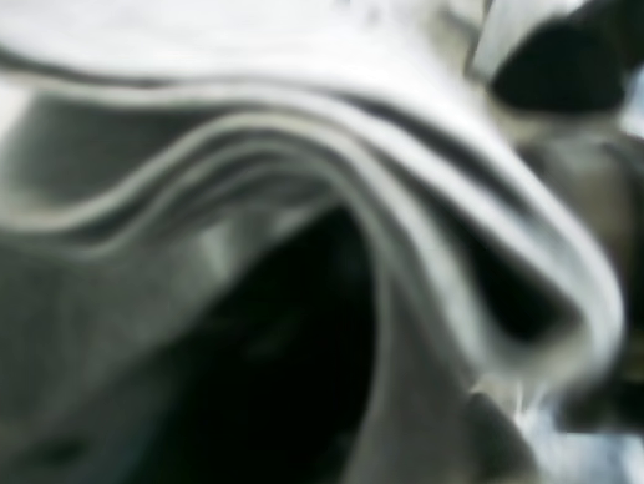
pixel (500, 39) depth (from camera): 204 millimetres.
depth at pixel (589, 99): 184 millimetres.
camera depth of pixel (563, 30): 179 millimetres.
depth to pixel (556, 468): 173 millimetres.
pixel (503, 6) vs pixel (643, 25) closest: Pixel (643, 25).
